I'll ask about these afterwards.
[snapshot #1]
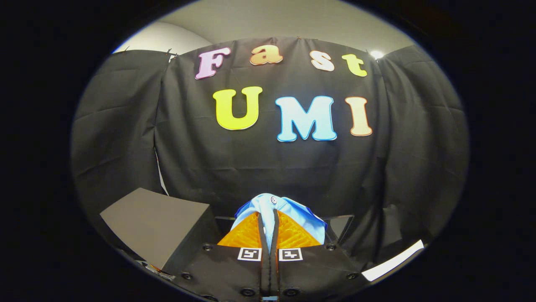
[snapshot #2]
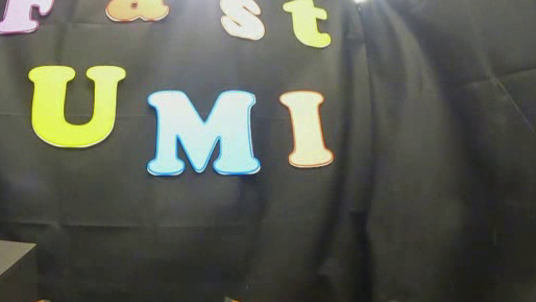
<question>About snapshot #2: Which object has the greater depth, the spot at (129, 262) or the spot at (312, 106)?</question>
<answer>spot at (312, 106)</answer>
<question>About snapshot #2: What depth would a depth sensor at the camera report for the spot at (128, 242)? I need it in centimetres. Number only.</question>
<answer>91.0</answer>
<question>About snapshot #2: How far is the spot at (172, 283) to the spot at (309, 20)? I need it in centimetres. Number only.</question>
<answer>122.1</answer>
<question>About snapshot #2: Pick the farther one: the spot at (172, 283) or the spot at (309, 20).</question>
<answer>spot at (309, 20)</answer>
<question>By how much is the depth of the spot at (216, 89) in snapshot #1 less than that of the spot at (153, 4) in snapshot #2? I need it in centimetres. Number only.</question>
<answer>33.7</answer>
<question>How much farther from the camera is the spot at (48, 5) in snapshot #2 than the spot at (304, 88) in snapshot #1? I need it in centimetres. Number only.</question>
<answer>21.3</answer>
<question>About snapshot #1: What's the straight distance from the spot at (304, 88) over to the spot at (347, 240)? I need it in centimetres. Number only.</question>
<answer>144.9</answer>
